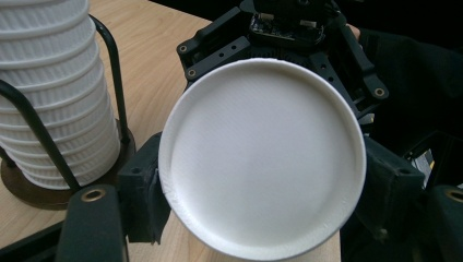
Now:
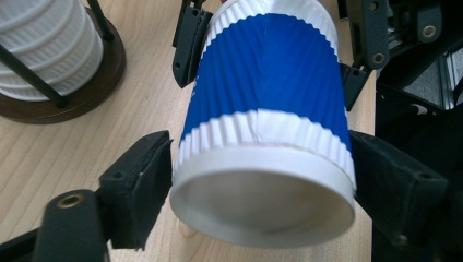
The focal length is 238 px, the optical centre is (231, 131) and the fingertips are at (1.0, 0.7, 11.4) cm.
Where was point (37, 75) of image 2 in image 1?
[64, 160]
